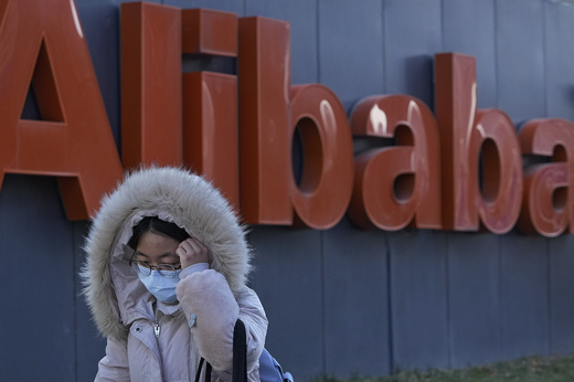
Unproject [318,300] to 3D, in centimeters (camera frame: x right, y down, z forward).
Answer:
(36, 126, 1357)

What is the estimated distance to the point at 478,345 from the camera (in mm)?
16060

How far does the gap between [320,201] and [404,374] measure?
2.72m

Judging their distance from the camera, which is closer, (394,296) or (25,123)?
(25,123)

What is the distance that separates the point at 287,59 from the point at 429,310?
4.29 m

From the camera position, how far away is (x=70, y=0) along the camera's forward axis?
10655 millimetres

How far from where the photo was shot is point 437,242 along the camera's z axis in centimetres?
1545

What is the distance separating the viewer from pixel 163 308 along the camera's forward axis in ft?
12.8

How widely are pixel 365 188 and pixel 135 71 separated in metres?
3.65

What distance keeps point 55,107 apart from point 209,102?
171cm

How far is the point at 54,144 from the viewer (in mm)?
10429

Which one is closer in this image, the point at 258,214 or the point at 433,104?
the point at 258,214

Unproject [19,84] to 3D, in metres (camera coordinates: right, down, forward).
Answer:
(-2.29, -0.91, 10.15)

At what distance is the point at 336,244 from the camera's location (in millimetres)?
13870

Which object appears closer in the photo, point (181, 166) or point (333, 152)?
point (181, 166)

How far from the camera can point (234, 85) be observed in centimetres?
1209

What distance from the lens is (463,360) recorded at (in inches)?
619

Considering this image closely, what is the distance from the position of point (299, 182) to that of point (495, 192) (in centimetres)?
388

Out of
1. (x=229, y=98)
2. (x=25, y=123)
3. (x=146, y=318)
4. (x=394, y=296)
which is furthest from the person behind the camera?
(x=394, y=296)

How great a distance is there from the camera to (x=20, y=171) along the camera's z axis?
10.1 metres

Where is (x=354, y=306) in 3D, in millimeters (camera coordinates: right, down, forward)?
(807, 1371, 14120)

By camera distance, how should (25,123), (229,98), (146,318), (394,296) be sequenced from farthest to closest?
(394,296)
(229,98)
(25,123)
(146,318)

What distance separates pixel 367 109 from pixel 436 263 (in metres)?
2.58
